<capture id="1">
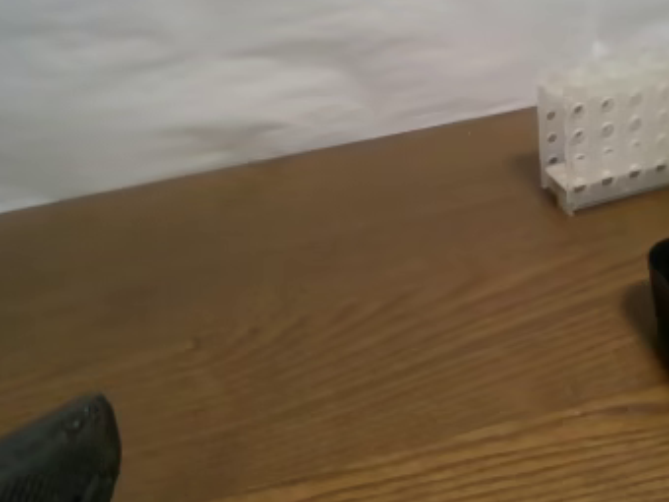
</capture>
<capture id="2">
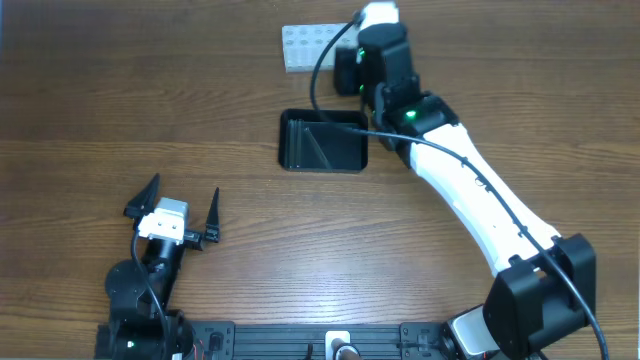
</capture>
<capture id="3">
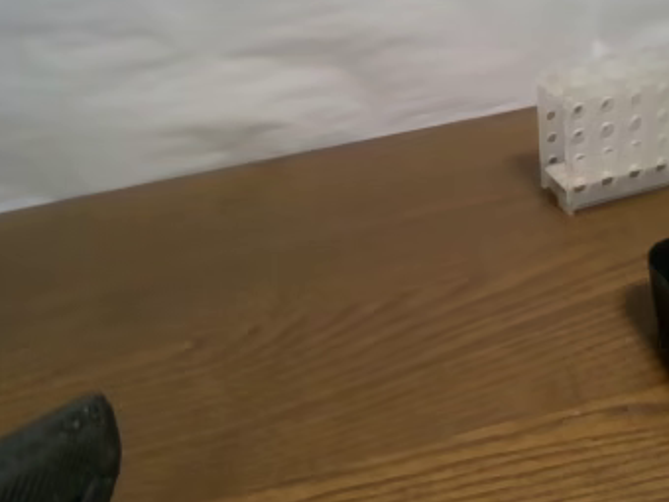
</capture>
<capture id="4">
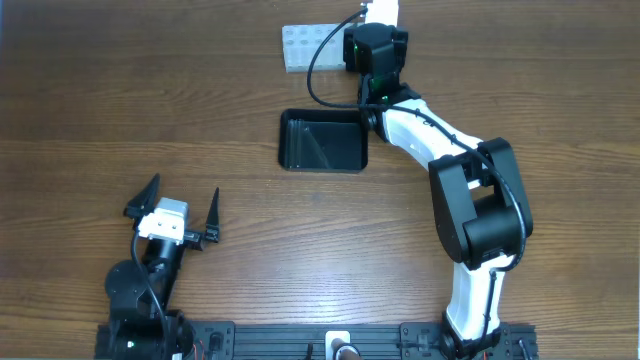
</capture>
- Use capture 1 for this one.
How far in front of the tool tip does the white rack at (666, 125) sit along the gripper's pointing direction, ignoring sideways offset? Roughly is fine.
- 15 inches
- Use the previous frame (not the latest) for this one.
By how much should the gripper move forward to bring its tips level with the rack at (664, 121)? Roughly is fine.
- 15 inches
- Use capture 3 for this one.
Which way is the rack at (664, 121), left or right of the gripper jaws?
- Right
